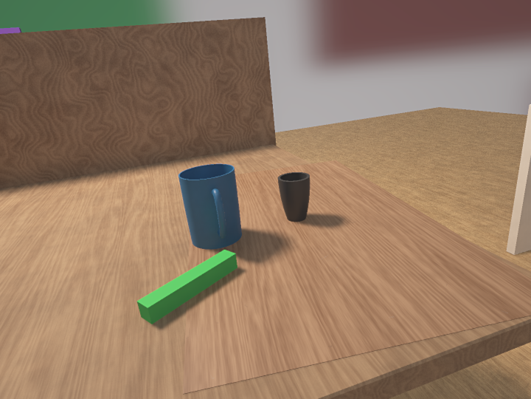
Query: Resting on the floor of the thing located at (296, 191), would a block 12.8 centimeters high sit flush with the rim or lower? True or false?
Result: False.
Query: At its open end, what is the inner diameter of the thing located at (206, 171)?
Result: Roughly 8.0 centimeters.
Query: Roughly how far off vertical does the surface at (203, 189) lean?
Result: Roughly 0 deg.
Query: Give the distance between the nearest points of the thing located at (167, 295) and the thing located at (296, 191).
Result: Roughly 14.9 centimeters.
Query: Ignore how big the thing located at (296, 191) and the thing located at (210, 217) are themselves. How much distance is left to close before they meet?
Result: Roughly 7.2 centimeters.
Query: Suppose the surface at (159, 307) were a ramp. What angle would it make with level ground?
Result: Roughly 90 deg.
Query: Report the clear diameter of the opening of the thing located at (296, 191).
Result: Roughly 4.5 centimeters.
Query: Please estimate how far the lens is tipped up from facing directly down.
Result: Roughly 70 deg.
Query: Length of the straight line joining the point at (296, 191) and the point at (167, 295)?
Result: Roughly 26.2 centimeters.
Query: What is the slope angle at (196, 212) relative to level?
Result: Roughly 89 deg.
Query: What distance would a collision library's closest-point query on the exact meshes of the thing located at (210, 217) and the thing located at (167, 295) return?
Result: Roughly 2.6 centimeters.
